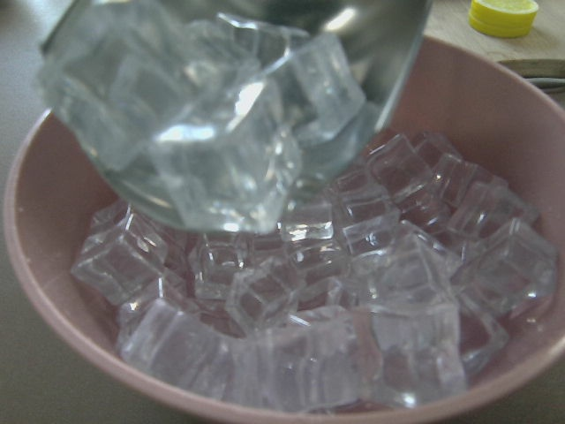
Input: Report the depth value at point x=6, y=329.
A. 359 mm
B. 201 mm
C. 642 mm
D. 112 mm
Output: B
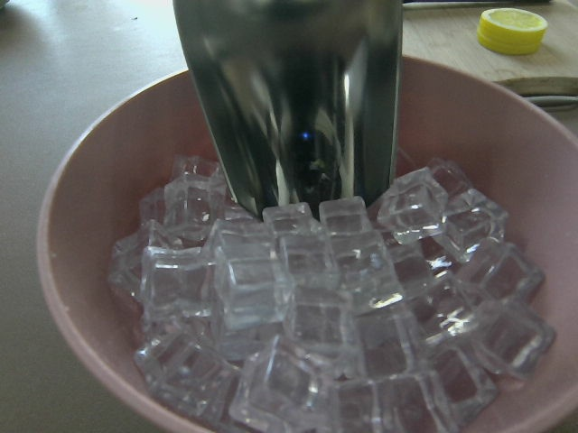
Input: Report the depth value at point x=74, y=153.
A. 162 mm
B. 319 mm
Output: A
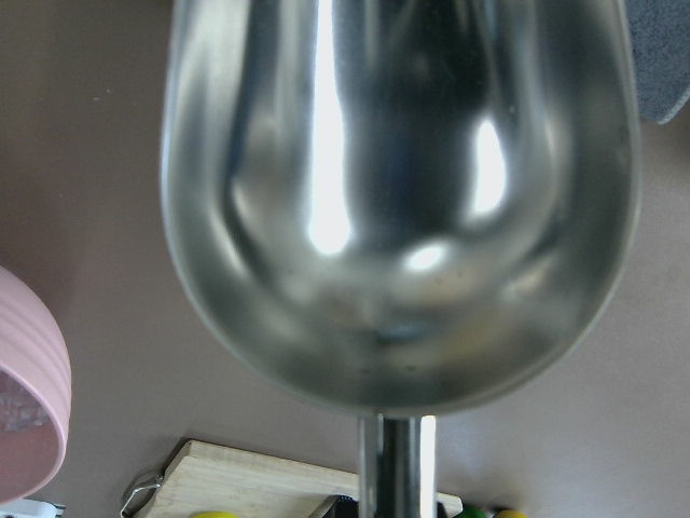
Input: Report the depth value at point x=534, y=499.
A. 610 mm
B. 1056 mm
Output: A
